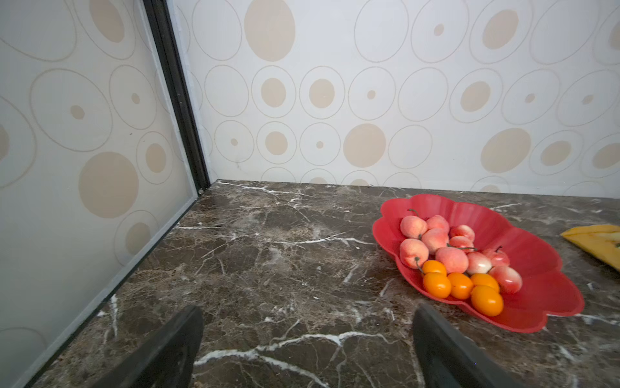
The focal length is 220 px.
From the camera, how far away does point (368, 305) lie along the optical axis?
30.0 cm

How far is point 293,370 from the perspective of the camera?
23.7 cm

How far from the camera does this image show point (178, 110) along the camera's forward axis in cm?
50.6

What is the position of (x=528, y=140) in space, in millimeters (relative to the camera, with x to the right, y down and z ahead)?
(519, -117, 507)

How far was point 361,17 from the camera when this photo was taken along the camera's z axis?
0.43 metres

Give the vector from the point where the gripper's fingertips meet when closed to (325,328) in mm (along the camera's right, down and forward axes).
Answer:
(24, 108, 179)

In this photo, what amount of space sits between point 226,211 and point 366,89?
15.82 inches

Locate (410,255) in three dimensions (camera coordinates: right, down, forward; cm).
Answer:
(15.8, 8.9, 33.2)

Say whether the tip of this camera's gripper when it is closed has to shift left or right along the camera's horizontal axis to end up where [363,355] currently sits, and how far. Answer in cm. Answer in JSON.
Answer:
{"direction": "right", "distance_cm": 6.5}

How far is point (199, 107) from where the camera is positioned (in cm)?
53.7

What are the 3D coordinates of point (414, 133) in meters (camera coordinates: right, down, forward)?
(0.261, -0.136, 0.527)

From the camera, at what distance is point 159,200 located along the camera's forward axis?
0.48 m

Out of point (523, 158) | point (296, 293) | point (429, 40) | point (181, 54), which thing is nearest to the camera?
point (296, 293)

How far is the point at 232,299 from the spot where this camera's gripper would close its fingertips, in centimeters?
25.0

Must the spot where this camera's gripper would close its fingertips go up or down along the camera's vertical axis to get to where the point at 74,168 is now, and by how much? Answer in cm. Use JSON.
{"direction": "up", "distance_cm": 8.4}

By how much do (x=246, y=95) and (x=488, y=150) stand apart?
23.45 inches

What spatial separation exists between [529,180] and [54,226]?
94.3cm

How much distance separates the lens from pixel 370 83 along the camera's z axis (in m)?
0.48

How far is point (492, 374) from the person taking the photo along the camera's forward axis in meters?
0.06

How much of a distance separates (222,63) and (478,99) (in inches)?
22.63

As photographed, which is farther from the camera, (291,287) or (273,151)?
(273,151)

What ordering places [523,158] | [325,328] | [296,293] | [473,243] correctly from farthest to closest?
[523,158] → [473,243] → [296,293] → [325,328]

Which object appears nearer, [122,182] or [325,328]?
[325,328]

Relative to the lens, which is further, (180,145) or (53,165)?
(180,145)

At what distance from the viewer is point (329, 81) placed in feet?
1.61

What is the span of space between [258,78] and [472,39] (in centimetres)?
44.8

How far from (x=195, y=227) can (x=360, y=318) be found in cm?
34.0
